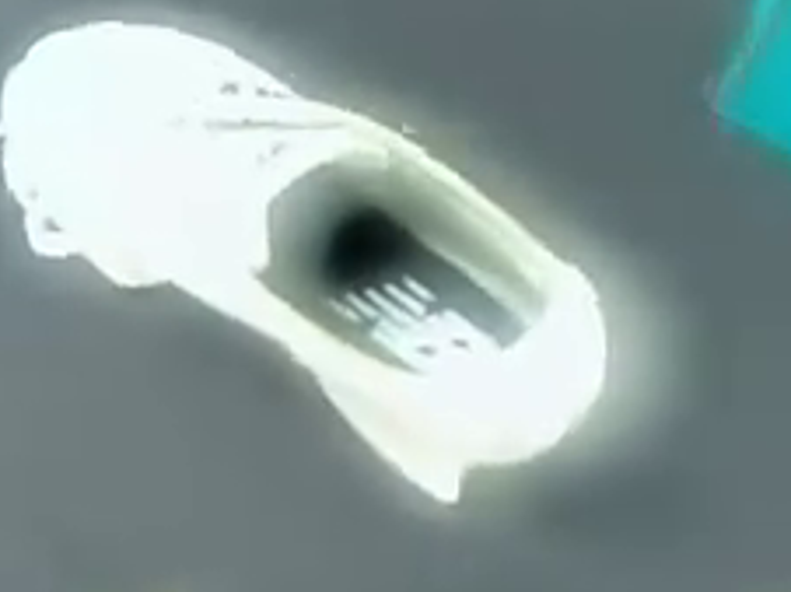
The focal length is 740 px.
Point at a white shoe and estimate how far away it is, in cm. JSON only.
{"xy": [159, 162], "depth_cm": 20.8}
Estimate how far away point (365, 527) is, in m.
0.288
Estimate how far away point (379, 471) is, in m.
0.293
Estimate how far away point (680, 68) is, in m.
0.342
